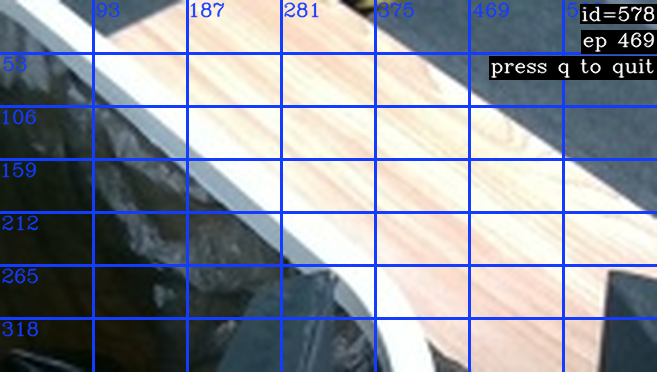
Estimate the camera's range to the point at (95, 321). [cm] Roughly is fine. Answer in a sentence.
The point at (95, 321) sits 24 cm from the camera.
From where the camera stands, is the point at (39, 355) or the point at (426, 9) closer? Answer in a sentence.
Comparing the point at (39, 355) and the point at (426, 9), the smaller distance from the camera belongs to the point at (39, 355).
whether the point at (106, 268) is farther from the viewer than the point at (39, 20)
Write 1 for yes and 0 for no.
1
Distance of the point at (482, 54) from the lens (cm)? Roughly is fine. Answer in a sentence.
The estimated depth of the point at (482, 54) from the camera is 160 cm.
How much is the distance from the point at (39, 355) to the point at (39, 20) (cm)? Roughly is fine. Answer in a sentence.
The real-world distance between the point at (39, 355) and the point at (39, 20) is approximately 10 cm.
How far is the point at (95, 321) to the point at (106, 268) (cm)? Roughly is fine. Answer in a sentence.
Between the point at (95, 321) and the point at (106, 268), the distance is 4 cm.
